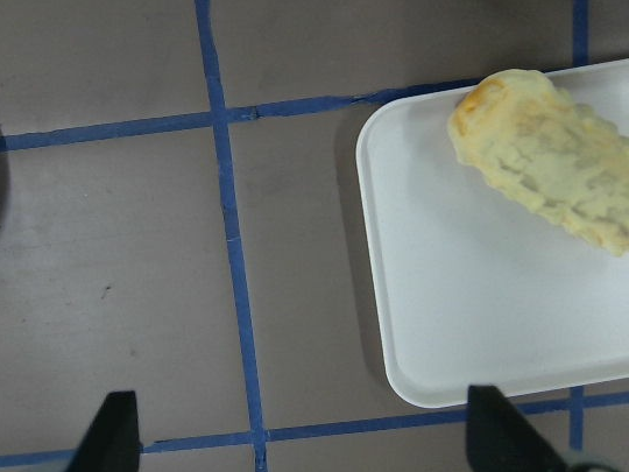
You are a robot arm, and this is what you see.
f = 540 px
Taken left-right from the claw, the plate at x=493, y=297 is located 0.15 metres to the right.
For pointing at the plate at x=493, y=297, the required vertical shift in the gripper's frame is down.
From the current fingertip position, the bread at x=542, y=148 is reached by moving 0.15 metres to the right, 0.08 metres up and 0.16 metres forward.
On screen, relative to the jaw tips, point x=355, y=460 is lower.
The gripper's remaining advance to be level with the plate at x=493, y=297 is 0.22 metres.
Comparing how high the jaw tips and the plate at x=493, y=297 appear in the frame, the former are lower.
